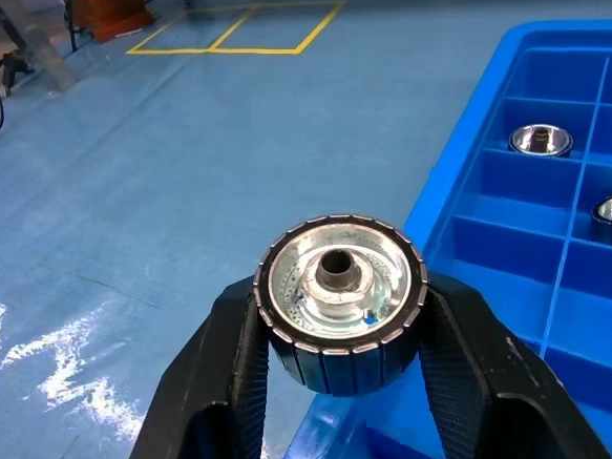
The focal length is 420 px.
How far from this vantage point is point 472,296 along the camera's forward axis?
0.261ft

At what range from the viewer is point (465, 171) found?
0.217 m

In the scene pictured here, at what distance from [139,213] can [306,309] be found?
29.1cm

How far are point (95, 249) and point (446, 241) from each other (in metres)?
0.261

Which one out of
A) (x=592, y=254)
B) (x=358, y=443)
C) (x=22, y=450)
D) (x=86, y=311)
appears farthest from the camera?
(x=86, y=311)

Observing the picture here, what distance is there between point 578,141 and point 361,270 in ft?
0.787

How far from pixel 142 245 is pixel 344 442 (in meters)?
0.231

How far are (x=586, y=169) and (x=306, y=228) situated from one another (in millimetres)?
199

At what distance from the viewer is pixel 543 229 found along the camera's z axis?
232 mm

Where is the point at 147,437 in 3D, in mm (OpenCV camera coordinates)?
(-23, 31, 60)

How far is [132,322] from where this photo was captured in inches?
10.19

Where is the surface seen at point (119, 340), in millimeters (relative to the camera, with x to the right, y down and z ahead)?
(-116, 69, 251)

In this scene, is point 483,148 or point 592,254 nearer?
point 592,254

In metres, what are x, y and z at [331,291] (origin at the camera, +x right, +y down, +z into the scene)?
(0.005, 0.013, 0.087)

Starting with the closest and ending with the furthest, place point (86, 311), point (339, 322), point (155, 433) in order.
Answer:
point (155, 433)
point (339, 322)
point (86, 311)

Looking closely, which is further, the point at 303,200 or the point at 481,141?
the point at 303,200

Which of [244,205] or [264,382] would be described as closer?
[264,382]

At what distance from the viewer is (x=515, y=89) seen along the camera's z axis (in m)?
0.287

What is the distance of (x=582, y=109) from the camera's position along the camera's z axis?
25.1 cm

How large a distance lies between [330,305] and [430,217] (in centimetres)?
11.9

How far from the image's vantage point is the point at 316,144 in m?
0.352

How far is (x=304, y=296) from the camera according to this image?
87 millimetres

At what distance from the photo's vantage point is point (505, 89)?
0.268m
